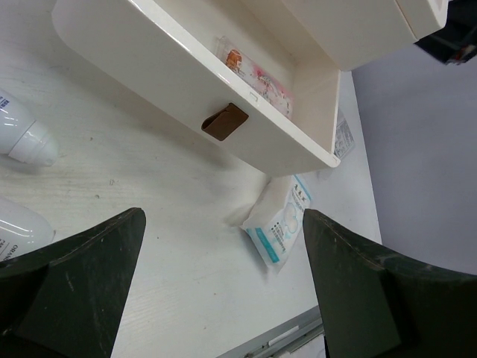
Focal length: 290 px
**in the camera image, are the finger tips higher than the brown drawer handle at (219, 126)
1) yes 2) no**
2

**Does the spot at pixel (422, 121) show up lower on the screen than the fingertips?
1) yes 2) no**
2

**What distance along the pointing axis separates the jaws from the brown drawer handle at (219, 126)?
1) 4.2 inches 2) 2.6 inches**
1

